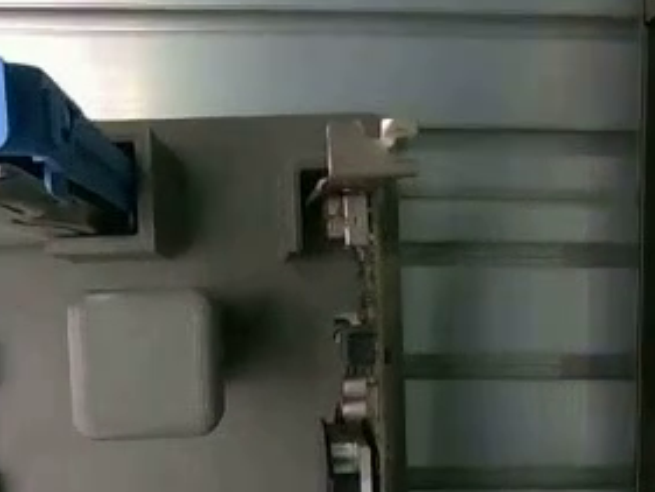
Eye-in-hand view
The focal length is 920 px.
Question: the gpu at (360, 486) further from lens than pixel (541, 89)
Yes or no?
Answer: No.

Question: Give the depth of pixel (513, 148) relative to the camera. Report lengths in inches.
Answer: Roughly 13.0 in.

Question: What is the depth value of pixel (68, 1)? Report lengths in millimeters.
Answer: About 325 mm from the camera.

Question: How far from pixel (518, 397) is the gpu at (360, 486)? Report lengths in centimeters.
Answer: 10.4 cm

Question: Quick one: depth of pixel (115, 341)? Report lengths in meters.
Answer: Somewhere near 0.175 m.

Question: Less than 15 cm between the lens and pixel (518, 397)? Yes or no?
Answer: No.

